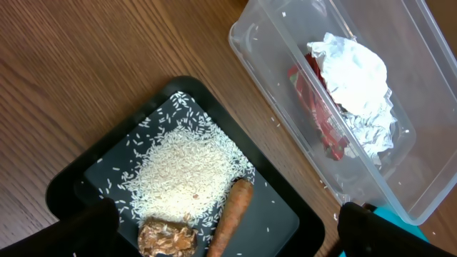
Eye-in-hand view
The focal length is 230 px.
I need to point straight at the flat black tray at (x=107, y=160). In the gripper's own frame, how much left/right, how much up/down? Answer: 13.4 centimetres to the left, 7.1 centimetres down
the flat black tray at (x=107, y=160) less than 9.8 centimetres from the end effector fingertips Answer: No
